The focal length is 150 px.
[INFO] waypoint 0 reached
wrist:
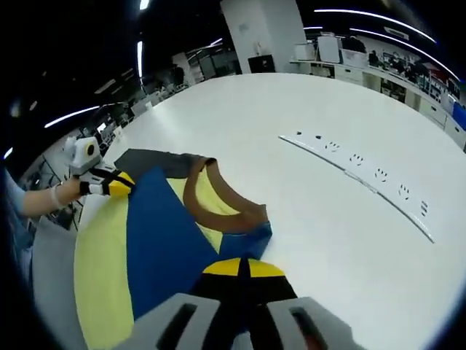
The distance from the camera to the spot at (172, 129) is 16.2 inches.
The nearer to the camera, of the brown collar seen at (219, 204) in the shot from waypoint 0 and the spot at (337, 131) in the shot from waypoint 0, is the brown collar seen at (219, 204) in the shot from waypoint 0.
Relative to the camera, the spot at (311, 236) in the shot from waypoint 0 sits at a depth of 4.9 inches.
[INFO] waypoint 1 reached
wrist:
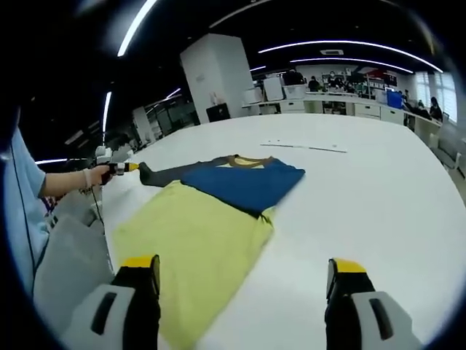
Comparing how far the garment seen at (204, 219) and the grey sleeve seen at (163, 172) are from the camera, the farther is the grey sleeve.
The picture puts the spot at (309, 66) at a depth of 154.6 inches.
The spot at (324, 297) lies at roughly 4.4 inches from the camera.
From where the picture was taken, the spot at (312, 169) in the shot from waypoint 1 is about 12.6 inches away.
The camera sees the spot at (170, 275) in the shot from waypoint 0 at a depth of 4.5 inches.
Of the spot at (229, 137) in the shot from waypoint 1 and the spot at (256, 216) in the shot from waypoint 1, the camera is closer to the spot at (256, 216) in the shot from waypoint 1.
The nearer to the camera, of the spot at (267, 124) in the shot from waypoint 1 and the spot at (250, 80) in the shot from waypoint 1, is the spot at (267, 124) in the shot from waypoint 1.
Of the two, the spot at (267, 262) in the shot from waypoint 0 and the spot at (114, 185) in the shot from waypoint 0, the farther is the spot at (114, 185) in the shot from waypoint 0.
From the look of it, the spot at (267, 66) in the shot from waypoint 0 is 68.3 inches from the camera.
